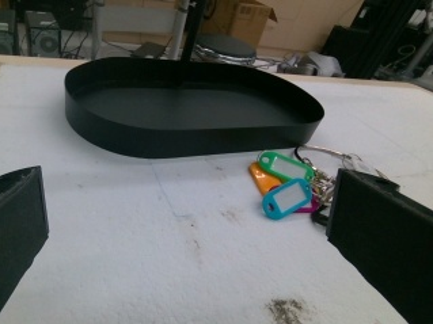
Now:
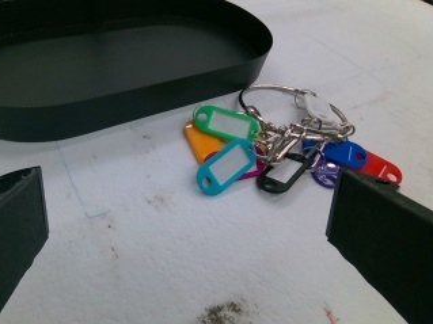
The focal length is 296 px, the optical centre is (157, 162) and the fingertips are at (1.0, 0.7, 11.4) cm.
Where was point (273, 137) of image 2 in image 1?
[325, 184]
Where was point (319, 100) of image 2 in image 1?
[365, 164]
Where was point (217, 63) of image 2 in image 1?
[275, 122]
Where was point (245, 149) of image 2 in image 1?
[302, 188]
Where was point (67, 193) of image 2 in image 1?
[158, 196]
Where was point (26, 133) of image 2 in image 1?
[125, 147]
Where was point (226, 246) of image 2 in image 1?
[287, 258]
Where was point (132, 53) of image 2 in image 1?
[204, 107]
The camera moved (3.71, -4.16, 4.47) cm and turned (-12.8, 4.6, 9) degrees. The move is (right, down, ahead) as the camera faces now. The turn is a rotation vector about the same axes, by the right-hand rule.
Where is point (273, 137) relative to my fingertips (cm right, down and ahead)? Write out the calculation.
In image 1: (325, 184)
Lens distortion: small
Without the rotation = (325, 184) rotated by (12.8, -4.6, -9) degrees = (294, 94)
Disparity in y = 94 − 137 = -43 px
Pixels from centre = 94 − 162 = -68 px
Depth = (focal length × move down − pixels from centre × move ahead) / disparity = (296 × (-4.16) − (-68) × 4.47) / (-43) = (-1231.36 − (-303.96)) / (-43) = -927.4 / (-43) = 21.6 cm
Right of the camera = (x − centre x) × depth / focal length = (273 − 157) × 21.6 / 296 = 8.5 cm
Down from the camera = (y − centre y) × depth / focal length = (137 − 162) × 21.6 / 296 = -1.8 cm
From the fingertips = (right, down, depth) − fingertips = (8.5, -1.8, 21.6) − (1.0, 0.7, 11.4) = (7.5, -2.5, 10.2) cm
Is that point where the fingertips would close? no
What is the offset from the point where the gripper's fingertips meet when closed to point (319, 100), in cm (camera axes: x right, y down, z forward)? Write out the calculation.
In image 1: (365, 164)
Lens distortion: small
Without the rotation = (365, 164) rotated by (12.8, -4.6, -9) degrees = (331, 68)
Disparity in y = 68 − 100 = -32 px
Pixels from centre = 68 − 162 = -94 px
Depth = (focal length × move down − pixels from centre × move ahead) / disparity = (296 × (-4.16) − (-94) × 4.47) / (-32) = (-1231.36 − (-420.18)) / (-32) = -811.18 / (-32) = 25.3 cm
Right of the camera ≈ 14.0 cm
Down from the camera ≈ -5.3 cm
From the fingertips = (right, down, depth) − fingertips = (14.0, -5.3, 25.3) − (1.0, 0.7, 11.4) = (13.0, -6.0, 13.9) cm
Is that point where the fingertips would close? no
